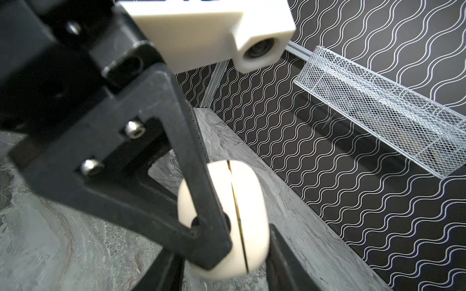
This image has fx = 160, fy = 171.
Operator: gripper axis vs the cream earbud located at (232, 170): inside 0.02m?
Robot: No.
